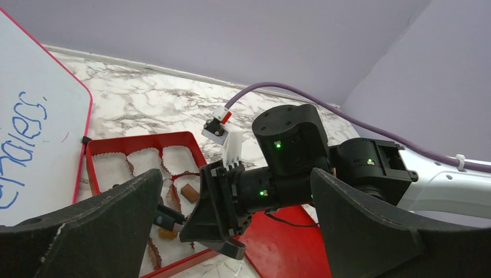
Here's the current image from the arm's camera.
Is the red box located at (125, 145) left or right of the robot hand?
Left.
Distance from the jaw tips to the red box along the approach axis (cm)? Roughly is fine. Write numbers in words.
Twenty-three centimetres.
